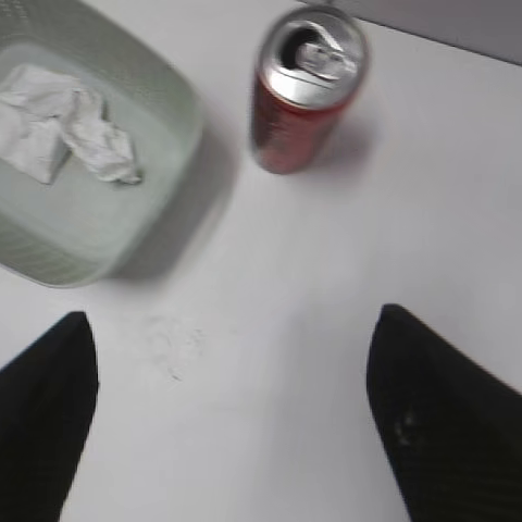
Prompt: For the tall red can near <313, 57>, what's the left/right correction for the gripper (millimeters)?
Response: Something like 42 millimeters right.

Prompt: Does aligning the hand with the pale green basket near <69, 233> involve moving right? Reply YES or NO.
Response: NO

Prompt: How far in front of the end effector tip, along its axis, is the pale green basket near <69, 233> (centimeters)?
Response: 26.2 centimeters more.

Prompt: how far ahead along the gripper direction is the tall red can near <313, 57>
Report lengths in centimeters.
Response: 17.2 centimeters from the fingertips.

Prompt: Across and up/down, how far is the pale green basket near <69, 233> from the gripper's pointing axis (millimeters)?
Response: Move 116 millimeters left and 84 millimeters down.

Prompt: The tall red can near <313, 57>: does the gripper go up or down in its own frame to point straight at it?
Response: Move up.

